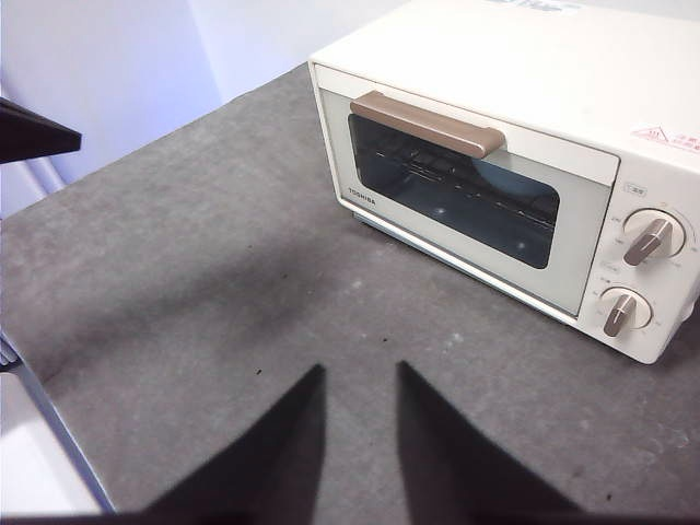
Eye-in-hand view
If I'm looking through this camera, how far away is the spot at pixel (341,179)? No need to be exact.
From the viewpoint of this photo, the spot at pixel (341,179) is 55 cm away.

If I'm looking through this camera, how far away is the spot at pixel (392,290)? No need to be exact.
From the viewpoint of this photo, the spot at pixel (392,290) is 51 cm away.

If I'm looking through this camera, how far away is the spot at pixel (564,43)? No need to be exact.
From the viewpoint of this photo, the spot at pixel (564,43) is 41 cm away.

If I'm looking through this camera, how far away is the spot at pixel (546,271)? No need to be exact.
From the viewpoint of this photo, the spot at pixel (546,271) is 41 cm away.

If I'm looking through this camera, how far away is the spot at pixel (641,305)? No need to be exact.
From the viewpoint of this photo, the spot at pixel (641,305) is 35 cm away.

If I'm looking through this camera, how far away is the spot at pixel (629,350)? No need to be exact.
From the viewpoint of this photo, the spot at pixel (629,350) is 39 cm away.

